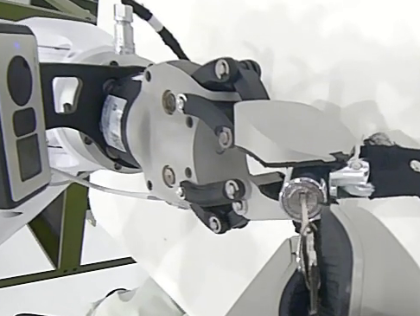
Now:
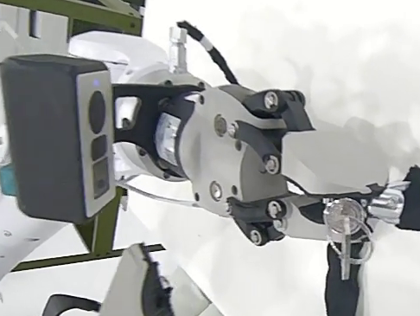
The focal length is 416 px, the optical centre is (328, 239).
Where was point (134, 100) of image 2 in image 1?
[75, 81]
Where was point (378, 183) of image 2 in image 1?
[342, 152]
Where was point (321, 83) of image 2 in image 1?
[283, 66]
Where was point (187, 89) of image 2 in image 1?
[135, 70]
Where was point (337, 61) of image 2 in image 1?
[298, 42]
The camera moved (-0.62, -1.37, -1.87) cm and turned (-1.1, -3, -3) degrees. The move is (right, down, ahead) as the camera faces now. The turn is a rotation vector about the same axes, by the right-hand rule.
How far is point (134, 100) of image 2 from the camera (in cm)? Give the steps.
Same point in image 1: (75, 81)
Lens distortion: small
Corrected for the turn = (75, 81) rotated by (1.1, 3, 3) degrees = (111, 64)
Parallax in y = 64 − 100 = -36 px
Pixels from centre = 64 − 239 = -175 px
Depth = (focal length × move down − pixels from centre × move ahead) / parallax = (416 × (-1.37) − (-175) × (-1.87)) / (-36) = (-569.92 − 327.25) / (-36) = -897.17 / (-36) = 24.9 cm
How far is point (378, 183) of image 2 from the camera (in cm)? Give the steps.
Same point in image 1: (342, 152)
Lens distortion: small
Corrected for the turn = (342, 152) rotated by (1.1, 3, 3) degrees = (369, 145)
Parallax in y = 145 − 183 = -38 px
Pixels from centre = 145 − 239 = -94 px
Depth = (focal length × move down − pixels from centre × move ahead) / parallax = (416 × (-1.37) − (-94) × (-1.87)) / (-38) = (-569.92 − 175.78) / (-38) = -745.7 / (-38) = 19.6 cm
